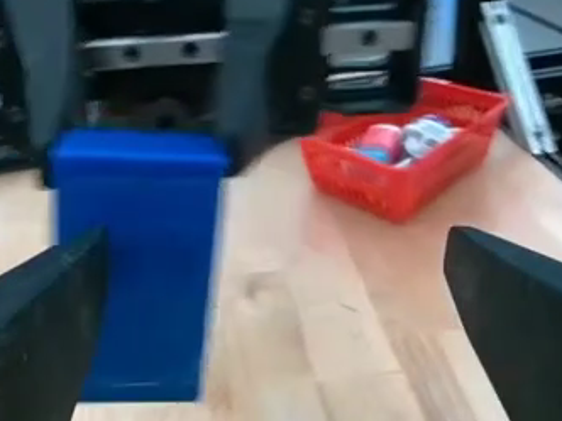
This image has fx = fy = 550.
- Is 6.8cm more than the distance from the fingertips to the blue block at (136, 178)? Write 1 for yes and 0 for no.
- 1
